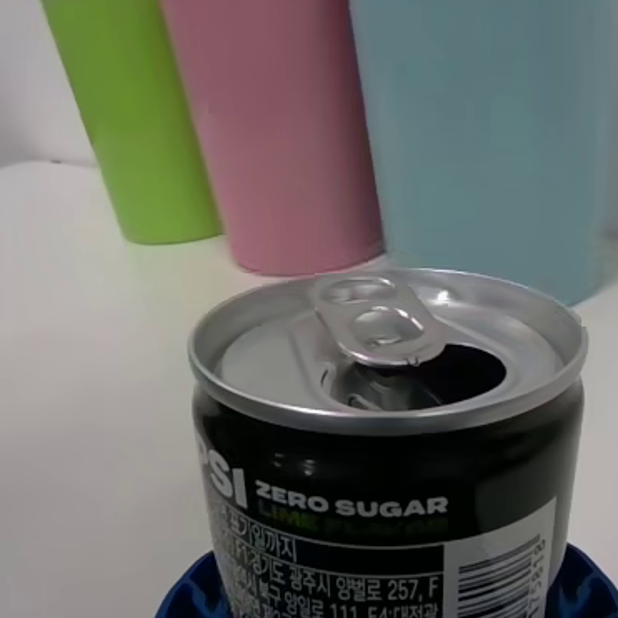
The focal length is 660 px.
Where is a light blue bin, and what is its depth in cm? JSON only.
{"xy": [487, 80], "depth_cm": 34.8}
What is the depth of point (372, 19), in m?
0.36
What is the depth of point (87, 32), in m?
0.52
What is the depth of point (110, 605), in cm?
25.1
